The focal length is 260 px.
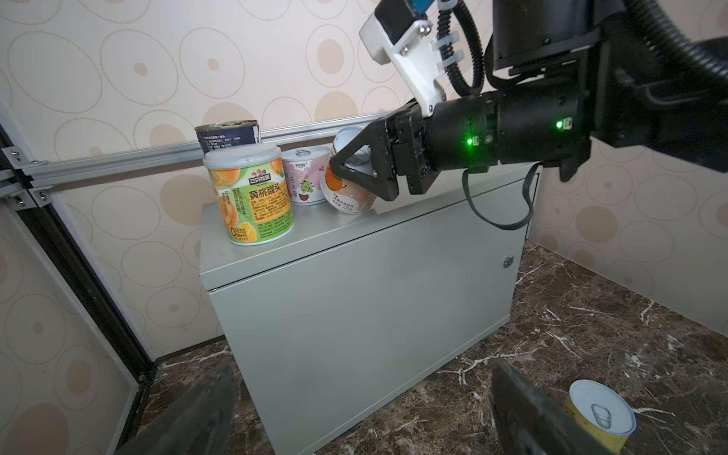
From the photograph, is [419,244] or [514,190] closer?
[419,244]

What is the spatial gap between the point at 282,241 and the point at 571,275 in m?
0.802

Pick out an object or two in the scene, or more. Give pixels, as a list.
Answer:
- orange label (349, 189)

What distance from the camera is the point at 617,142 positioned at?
164 millimetres

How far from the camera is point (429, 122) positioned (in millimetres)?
227

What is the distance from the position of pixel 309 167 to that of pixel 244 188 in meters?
0.112

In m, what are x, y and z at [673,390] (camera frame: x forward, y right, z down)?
(0.452, 0.538, 0.265)

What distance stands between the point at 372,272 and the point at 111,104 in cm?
51.4

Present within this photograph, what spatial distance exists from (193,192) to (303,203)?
0.319 meters

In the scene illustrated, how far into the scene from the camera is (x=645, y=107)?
151 mm

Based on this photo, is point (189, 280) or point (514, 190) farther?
point (189, 280)

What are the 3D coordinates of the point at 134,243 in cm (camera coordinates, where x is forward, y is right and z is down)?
(53.2, -46.7, 3.1)

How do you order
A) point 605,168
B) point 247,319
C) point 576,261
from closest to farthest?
point 247,319 < point 605,168 < point 576,261

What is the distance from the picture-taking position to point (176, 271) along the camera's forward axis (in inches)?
22.90

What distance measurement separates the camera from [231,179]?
0.821 ft

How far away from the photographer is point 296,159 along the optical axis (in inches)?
13.76

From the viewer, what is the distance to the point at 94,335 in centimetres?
52.1

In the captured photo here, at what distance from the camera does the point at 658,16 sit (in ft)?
0.466
